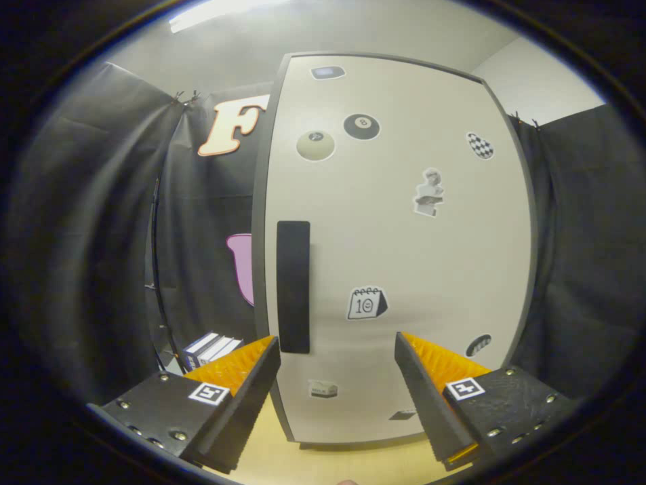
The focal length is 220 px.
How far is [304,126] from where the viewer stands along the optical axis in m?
0.206

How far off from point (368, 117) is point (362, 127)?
2.0 cm

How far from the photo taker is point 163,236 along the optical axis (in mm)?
665

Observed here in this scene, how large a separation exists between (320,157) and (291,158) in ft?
0.097

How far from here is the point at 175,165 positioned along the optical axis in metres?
0.668

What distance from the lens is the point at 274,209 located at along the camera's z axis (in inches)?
8.10

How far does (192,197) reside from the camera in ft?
2.173

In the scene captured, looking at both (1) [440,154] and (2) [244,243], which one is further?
(2) [244,243]

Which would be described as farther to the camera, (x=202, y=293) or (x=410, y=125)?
(x=202, y=293)

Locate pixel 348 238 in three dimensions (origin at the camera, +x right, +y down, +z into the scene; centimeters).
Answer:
(2.3, -0.4, 20.8)

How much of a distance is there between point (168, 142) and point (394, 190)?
0.965 metres

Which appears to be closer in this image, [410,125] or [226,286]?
[410,125]

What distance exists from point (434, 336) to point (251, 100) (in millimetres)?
973

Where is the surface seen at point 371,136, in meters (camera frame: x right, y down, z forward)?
(0.049, -0.131, 0.207)

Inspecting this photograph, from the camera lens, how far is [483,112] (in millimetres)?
205

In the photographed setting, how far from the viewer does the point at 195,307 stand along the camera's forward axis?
2.162 ft

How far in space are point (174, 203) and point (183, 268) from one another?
0.873ft

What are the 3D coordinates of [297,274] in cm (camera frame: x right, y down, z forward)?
(-2.3, 3.3, 20.0)

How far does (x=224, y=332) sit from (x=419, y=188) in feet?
2.467

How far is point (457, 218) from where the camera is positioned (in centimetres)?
20.9

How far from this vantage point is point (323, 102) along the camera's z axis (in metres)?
0.206
